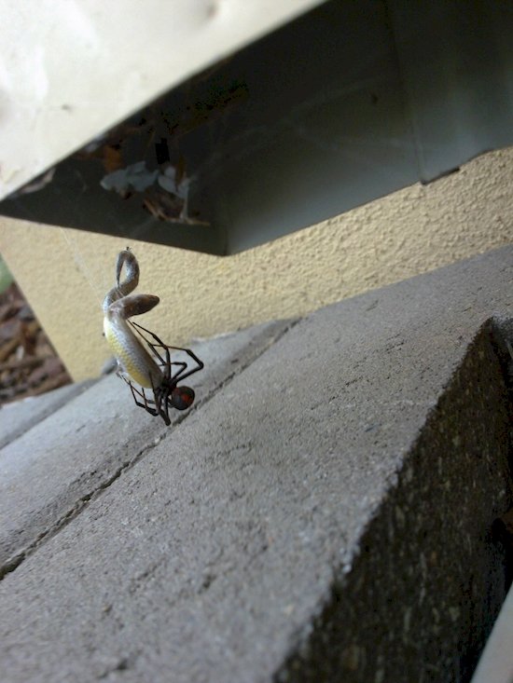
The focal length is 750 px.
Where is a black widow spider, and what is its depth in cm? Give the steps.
Position in the image: (167, 381)
Endpoints: (156, 334), (170, 423)
Apparent size = sqrt((170 - 156)**2 + (423 - 334)**2) = 90 px
Actual size ~ 3.4 cm
Distance = focal length * actual size / apparent size = 750 * 3.4 / 90 = 28.3 cm
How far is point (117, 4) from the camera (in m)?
0.214
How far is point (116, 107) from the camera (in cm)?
22.1
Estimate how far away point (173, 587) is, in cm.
22.6
